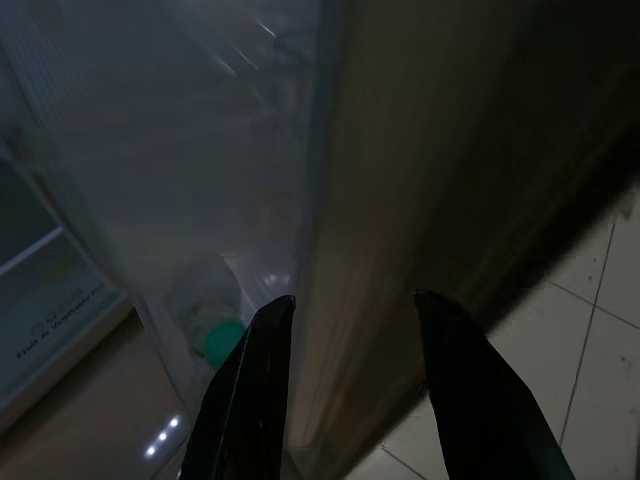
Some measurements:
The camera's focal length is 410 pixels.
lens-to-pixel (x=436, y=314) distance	9.5 cm
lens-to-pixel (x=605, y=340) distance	90.5 cm
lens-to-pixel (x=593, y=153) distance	9.7 cm
